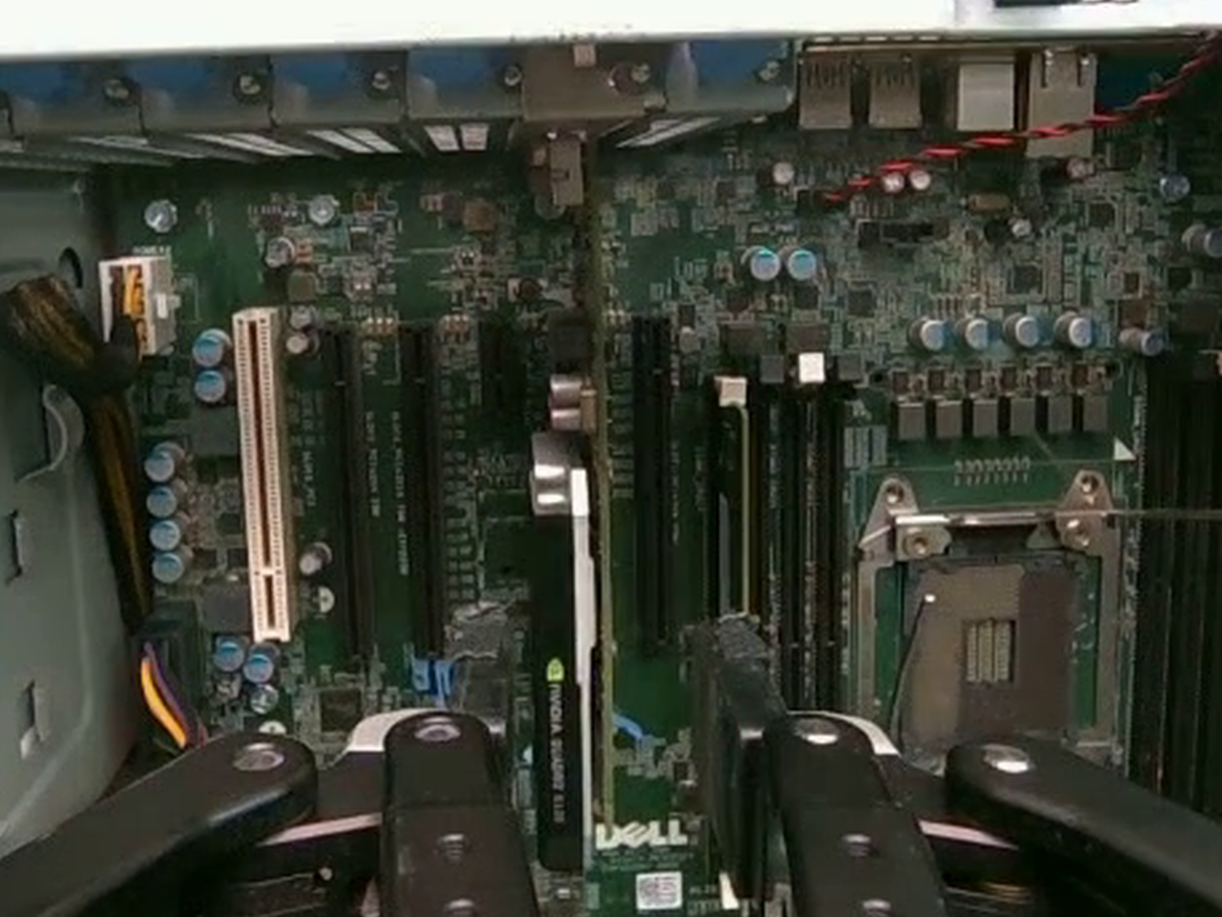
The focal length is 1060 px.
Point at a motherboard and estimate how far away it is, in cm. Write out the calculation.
Pixel: (504, 415)
Edge pixels: (153, 574), (1147, 438)
Apparent size = √((1147 - 153)² + (574 - 438)²) = 1003 px
Physical size ≈ 27.4 cm
Distance = focal length × physical size / apparent size = 1060 × 27.4 / 1003 = 29.0 cm
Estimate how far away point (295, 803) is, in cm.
9.4
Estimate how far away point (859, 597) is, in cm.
29.3
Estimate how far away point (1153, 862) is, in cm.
8.2
